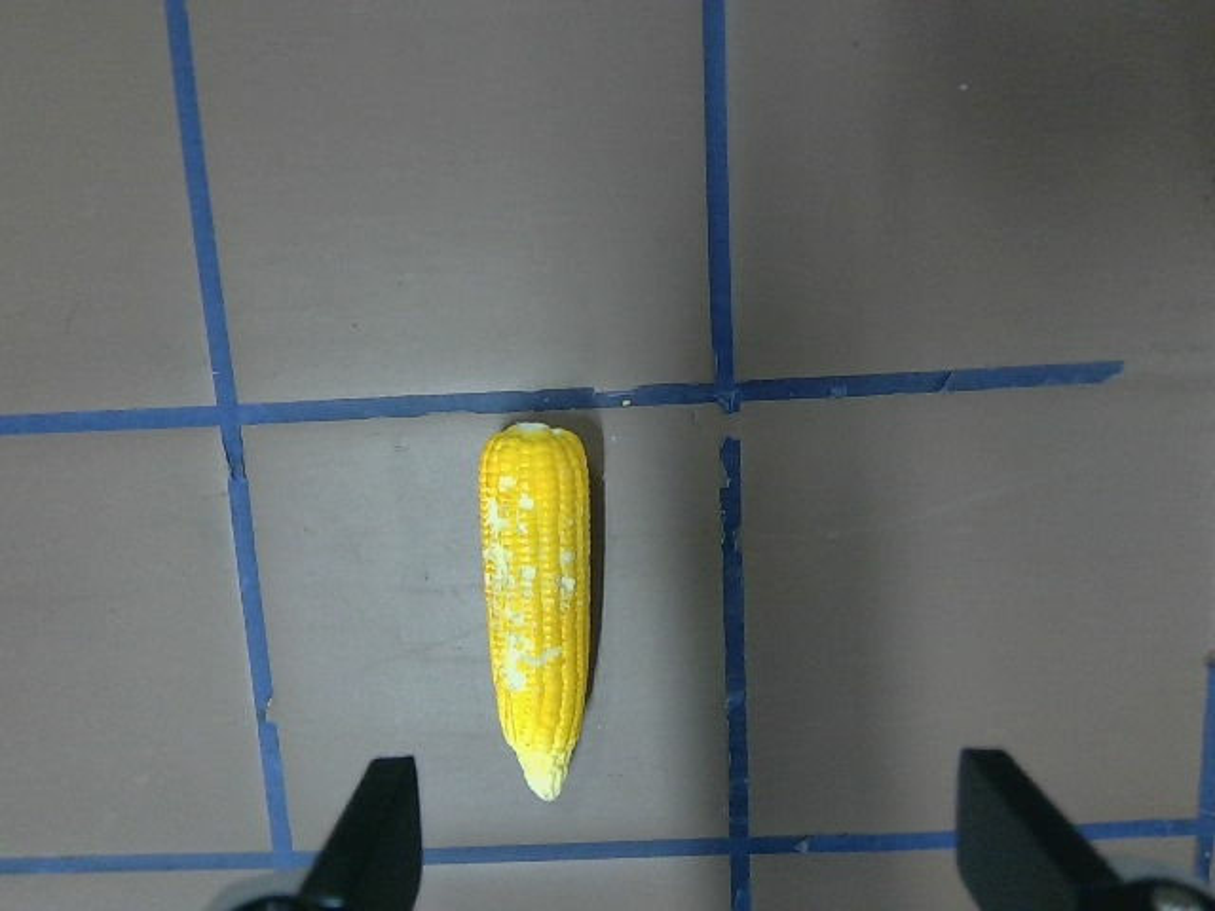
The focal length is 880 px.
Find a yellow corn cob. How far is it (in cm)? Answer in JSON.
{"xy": [534, 465], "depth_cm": 37.8}
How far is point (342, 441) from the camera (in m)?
0.42
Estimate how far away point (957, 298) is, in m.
0.41
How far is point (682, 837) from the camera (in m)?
0.46
